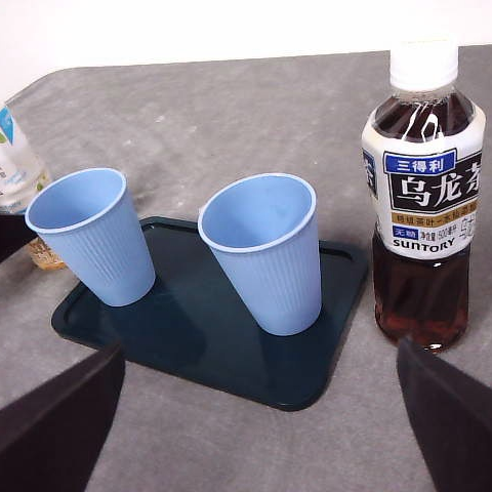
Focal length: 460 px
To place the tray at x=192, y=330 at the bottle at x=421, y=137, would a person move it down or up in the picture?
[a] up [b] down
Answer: a
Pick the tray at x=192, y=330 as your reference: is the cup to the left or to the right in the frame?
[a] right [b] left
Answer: b
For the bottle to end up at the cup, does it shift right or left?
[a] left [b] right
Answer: a
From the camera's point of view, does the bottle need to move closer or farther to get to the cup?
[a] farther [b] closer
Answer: a
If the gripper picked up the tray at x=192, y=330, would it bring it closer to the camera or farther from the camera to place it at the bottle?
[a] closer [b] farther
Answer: a
